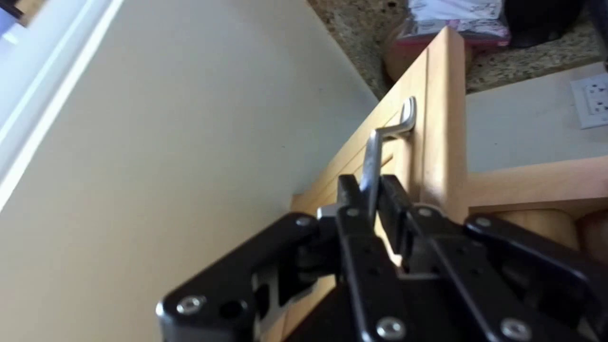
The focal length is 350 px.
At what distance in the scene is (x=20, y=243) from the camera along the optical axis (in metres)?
0.279

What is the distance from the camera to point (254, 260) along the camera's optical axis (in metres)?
0.100

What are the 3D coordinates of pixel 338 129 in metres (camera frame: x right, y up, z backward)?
(0.068, 0.088, -0.722)

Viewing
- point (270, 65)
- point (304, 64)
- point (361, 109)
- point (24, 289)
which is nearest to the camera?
point (24, 289)

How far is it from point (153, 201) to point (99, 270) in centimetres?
8.1

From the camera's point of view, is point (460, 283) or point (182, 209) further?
point (182, 209)

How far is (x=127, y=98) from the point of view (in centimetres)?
36.1

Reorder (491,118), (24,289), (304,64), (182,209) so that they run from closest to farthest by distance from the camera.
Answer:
(24,289), (182,209), (304,64), (491,118)

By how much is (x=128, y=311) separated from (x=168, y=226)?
0.090m

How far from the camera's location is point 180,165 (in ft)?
1.315

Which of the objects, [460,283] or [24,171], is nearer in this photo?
[460,283]

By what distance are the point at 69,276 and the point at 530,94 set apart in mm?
818

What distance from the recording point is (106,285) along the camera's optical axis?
325 mm

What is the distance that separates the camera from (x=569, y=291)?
0.097m

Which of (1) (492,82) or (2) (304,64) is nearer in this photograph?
(2) (304,64)

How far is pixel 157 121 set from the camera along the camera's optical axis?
1.266 ft

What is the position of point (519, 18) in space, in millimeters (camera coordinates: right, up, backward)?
(416, 300, -681)

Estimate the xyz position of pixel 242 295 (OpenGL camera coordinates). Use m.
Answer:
(-0.016, -0.031, -0.089)

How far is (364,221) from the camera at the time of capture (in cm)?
12.3

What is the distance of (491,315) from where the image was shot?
73 millimetres

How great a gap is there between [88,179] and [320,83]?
0.469 metres

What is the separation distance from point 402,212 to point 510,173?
0.892 ft

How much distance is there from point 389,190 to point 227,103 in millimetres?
363
